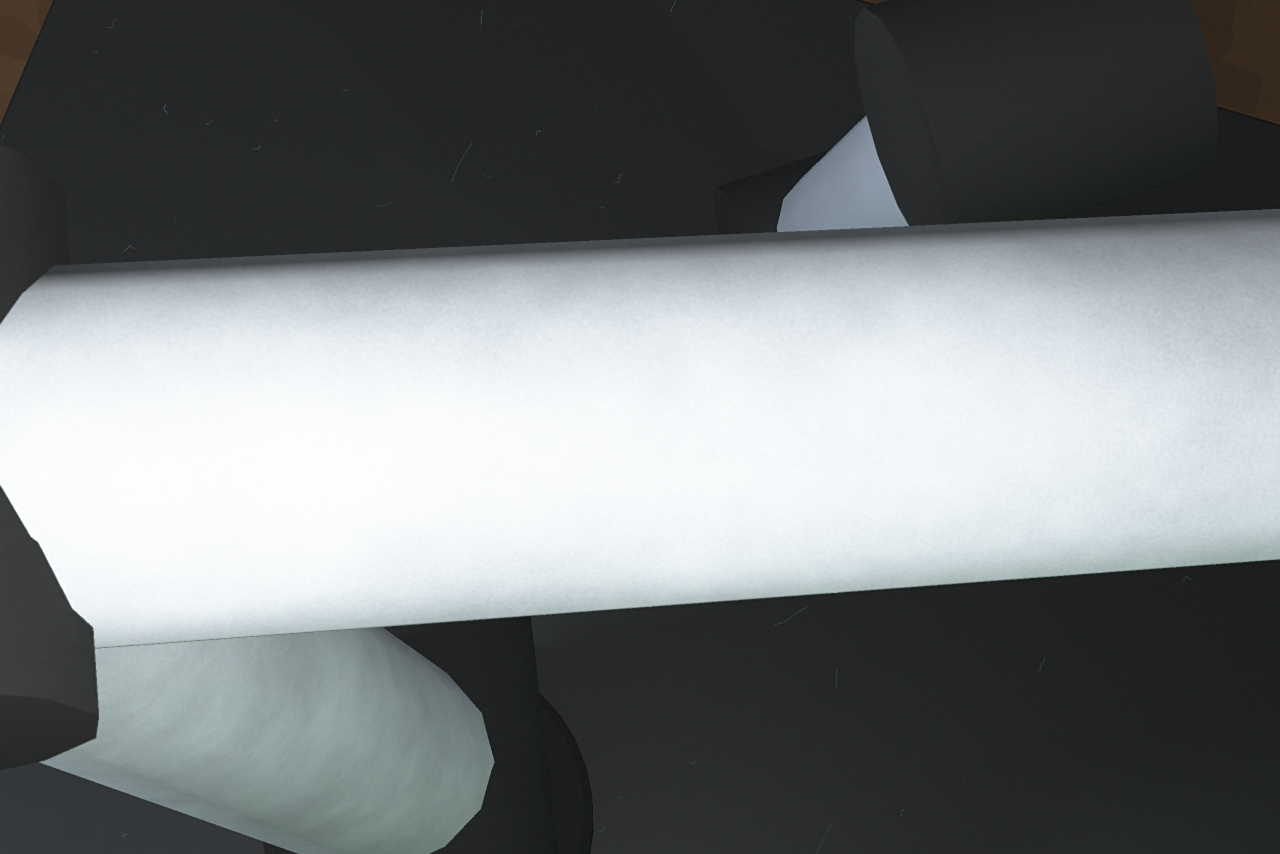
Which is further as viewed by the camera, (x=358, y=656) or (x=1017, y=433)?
(x=358, y=656)

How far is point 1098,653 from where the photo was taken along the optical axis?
118.9 cm

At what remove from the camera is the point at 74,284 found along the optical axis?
55.2cm

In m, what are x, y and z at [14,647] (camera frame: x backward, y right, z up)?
(-0.519, -0.124, -0.044)

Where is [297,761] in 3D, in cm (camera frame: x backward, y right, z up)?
(-78.7, -10.3, -10.0)

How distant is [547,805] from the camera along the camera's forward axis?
102.7 centimetres

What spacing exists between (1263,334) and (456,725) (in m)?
0.43

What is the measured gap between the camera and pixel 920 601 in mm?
1195

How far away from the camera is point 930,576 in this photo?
0.59 m

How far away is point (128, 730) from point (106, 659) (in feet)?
0.16

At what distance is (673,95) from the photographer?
1265mm

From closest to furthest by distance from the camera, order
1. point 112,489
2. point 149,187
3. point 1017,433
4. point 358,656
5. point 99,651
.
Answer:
point 112,489, point 1017,433, point 99,651, point 358,656, point 149,187

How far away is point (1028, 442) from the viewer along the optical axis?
0.57 m

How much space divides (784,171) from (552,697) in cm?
25.9

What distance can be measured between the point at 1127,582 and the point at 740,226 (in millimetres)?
256

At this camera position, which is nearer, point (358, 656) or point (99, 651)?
point (99, 651)

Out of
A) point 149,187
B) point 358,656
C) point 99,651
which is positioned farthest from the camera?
point 149,187

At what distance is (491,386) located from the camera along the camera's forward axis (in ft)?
1.80

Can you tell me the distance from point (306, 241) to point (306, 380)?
710 millimetres

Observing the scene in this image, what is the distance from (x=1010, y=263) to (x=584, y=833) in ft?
1.95

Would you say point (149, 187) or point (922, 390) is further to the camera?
point (149, 187)

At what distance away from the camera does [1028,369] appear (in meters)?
0.57

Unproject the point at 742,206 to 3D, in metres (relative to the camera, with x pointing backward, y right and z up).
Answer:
(-1.110, 0.043, 0.093)
